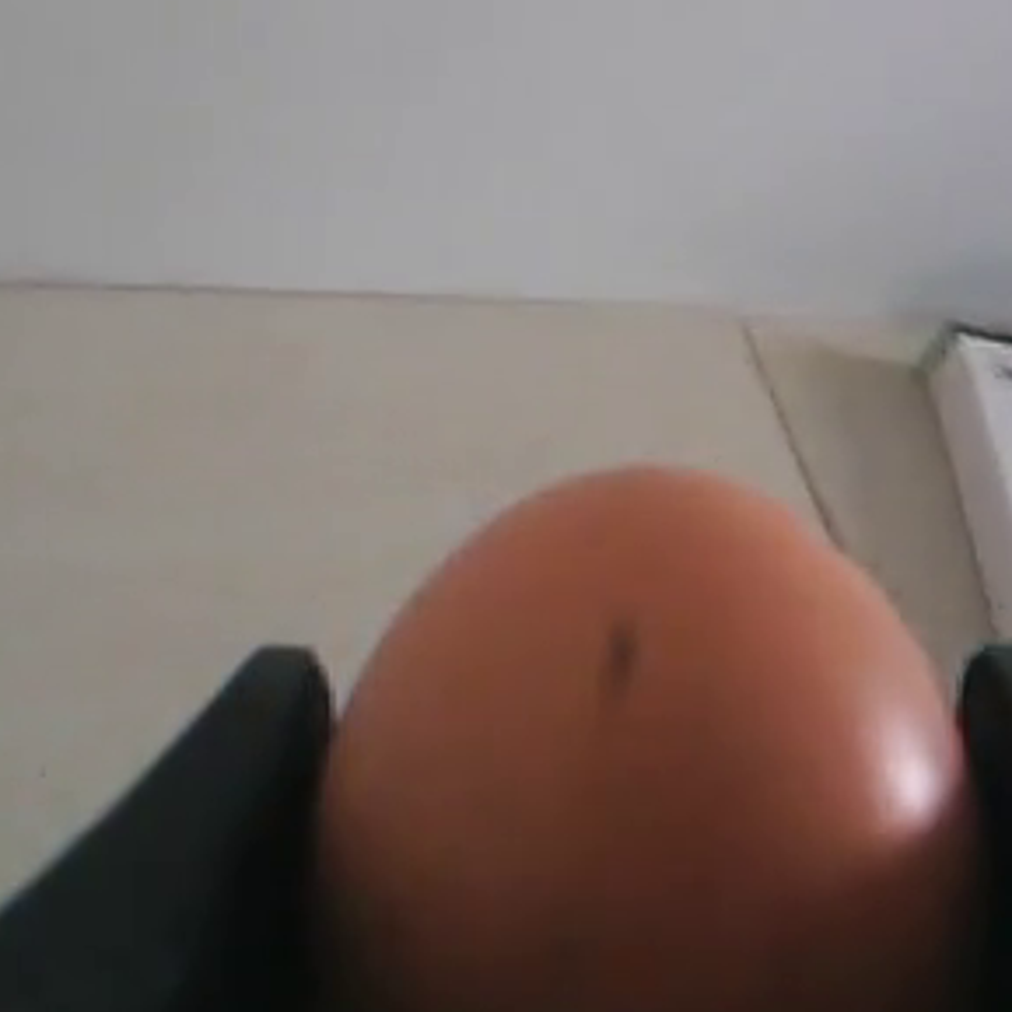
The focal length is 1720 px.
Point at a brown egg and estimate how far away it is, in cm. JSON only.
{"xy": [642, 919], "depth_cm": 8.8}
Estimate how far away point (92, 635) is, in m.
0.412
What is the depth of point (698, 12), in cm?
45.6
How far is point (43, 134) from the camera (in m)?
0.426
